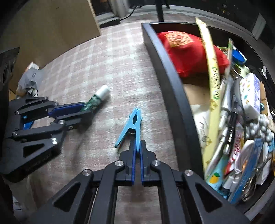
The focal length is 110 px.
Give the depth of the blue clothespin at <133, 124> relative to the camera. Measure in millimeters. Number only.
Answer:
123
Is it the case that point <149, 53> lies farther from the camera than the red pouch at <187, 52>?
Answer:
Yes.
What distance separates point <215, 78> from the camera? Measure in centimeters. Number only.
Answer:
9.1
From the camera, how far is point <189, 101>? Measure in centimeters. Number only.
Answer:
13.2
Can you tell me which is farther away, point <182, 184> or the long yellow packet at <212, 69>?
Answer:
long yellow packet at <212, 69>
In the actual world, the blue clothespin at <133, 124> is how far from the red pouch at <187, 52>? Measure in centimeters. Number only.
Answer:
12.2
